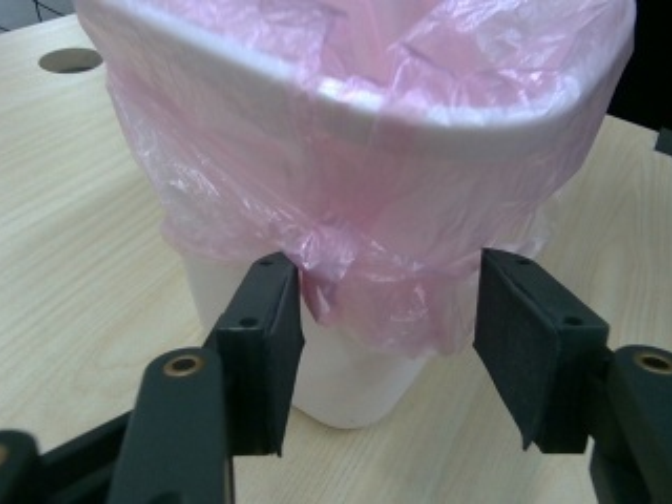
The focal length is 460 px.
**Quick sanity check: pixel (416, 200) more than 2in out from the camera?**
Yes.

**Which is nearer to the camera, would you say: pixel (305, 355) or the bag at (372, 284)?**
The bag at (372, 284).

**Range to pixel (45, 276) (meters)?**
Approximately 0.238m.

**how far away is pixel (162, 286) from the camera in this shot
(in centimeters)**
Approximately 24.0cm.

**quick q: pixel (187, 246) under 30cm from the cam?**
Yes.

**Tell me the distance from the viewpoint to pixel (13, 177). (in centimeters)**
Approximately 28.7cm.

